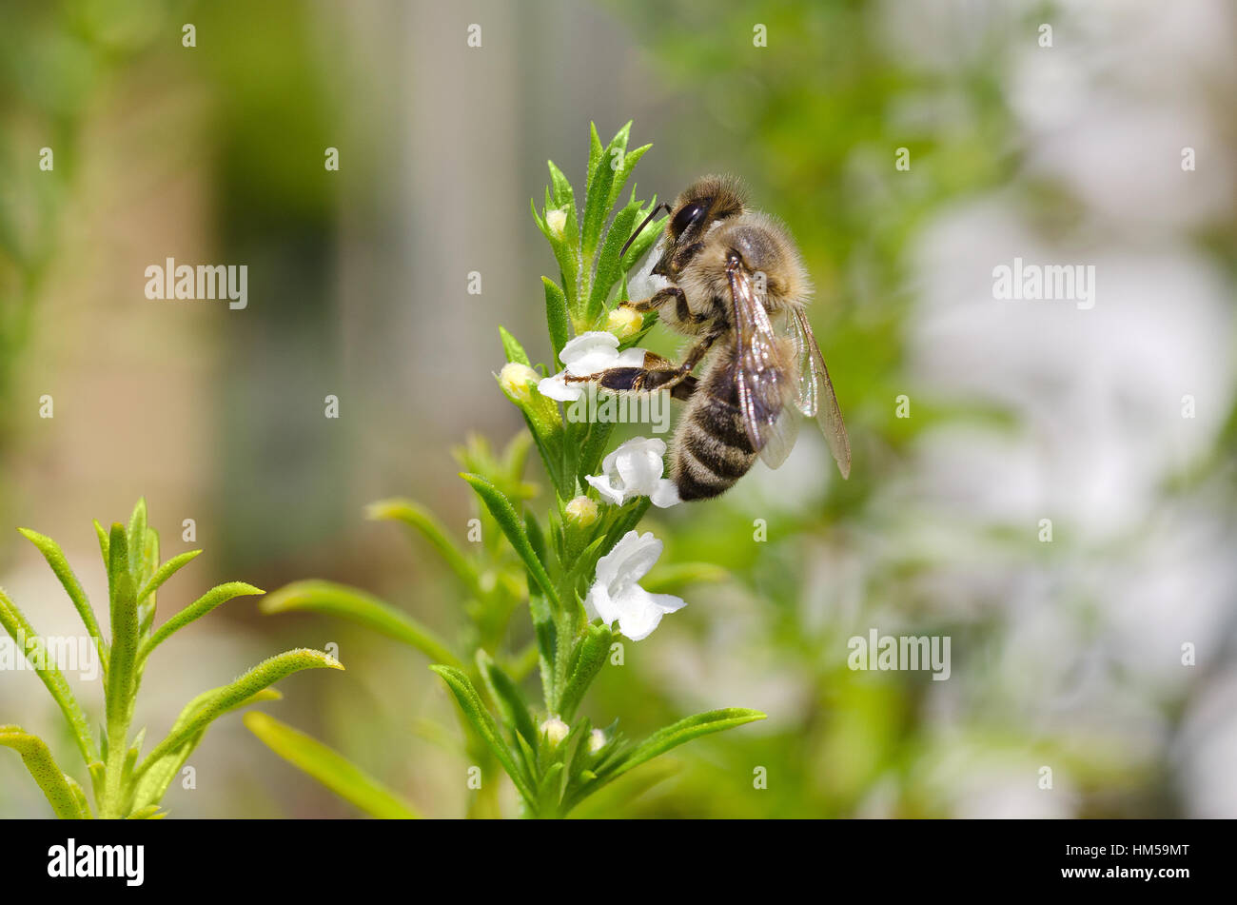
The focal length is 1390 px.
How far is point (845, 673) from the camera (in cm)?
7.4
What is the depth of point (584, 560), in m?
0.038
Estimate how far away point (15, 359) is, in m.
0.075
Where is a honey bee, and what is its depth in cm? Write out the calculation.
Location: (734, 342)
Edges: (712, 176), (746, 472)
Apparent size = sqrt((746 - 712)^2 + (472 - 176)^2) = 298 px
Physical size: about 1.2 cm
Distance = focal length * physical size / apparent size = 1390 * 1.2 / 298 = 5.6 cm
